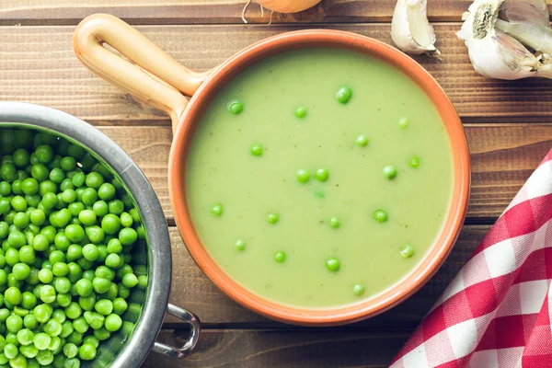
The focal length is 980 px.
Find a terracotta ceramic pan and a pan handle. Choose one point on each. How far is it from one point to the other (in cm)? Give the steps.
Terracotta ceramic pan: pixel (203, 86), depth ≈ 54.3 cm
Pan handle: pixel (141, 65), depth ≈ 55.2 cm
Gap across the image ≈ 3.8 cm
Depth gap = 55.2 - 54.3 = 0.9 cm
Distance = √(gap across the image² + depth gap²) = √(3.8² + 0.9²) = 3.9 cm
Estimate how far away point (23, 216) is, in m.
0.530
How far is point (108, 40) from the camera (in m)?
0.549
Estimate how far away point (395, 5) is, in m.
0.597
